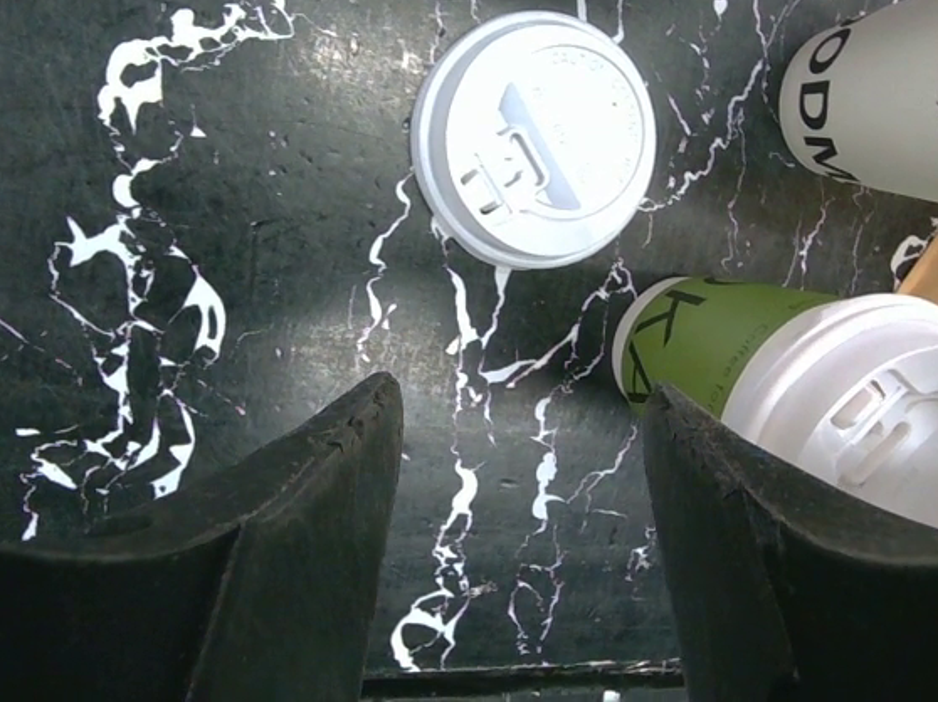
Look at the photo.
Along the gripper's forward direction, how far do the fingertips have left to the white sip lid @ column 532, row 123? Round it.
Approx. 12cm
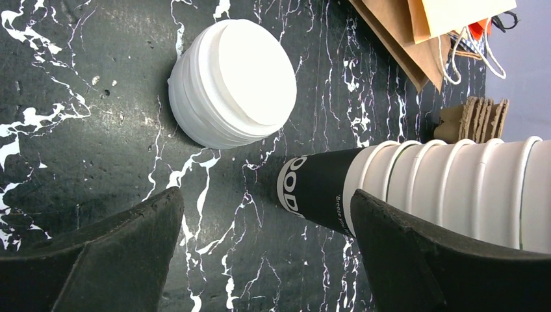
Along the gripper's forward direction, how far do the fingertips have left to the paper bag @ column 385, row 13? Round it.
Approx. 27cm
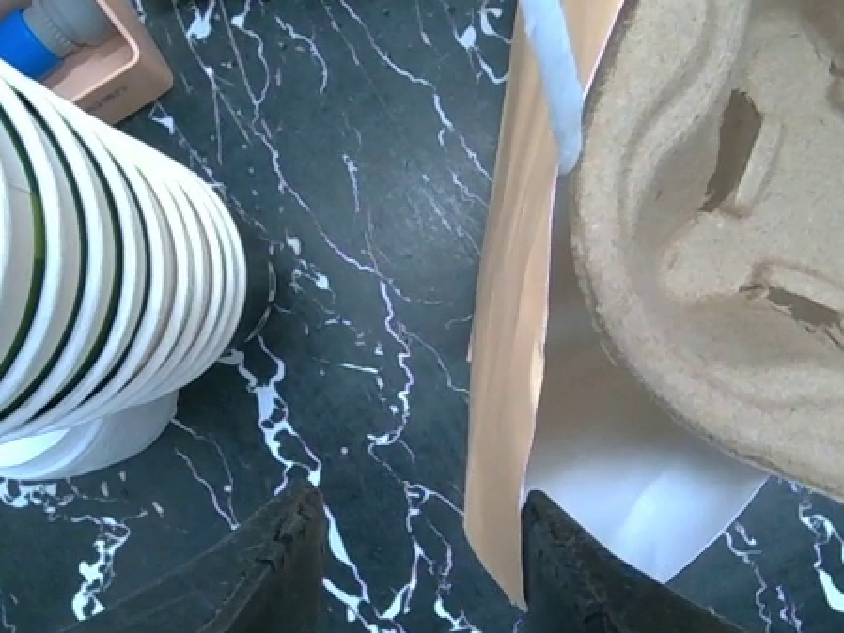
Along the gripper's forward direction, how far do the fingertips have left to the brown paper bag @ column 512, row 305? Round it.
Approx. 1cm
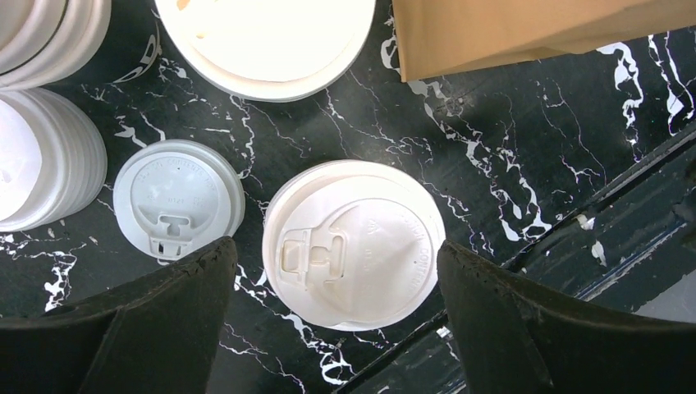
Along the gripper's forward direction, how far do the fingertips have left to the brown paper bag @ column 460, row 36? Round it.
Approx. 8cm
